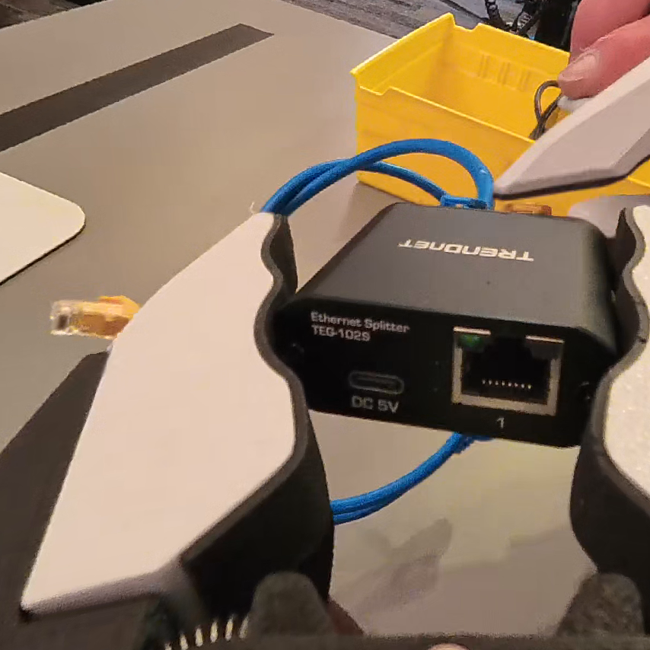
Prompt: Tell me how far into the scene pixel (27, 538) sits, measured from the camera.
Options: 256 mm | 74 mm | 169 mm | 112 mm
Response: 74 mm

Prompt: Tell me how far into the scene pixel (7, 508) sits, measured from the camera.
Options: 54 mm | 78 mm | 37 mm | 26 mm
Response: 78 mm

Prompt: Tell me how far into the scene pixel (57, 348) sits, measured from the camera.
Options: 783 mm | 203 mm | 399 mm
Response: 399 mm

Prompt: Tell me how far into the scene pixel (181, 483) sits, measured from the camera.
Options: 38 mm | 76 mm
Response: 76 mm

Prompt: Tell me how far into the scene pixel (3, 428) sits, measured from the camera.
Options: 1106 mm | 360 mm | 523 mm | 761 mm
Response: 360 mm

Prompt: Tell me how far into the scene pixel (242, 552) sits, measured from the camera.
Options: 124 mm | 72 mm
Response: 72 mm

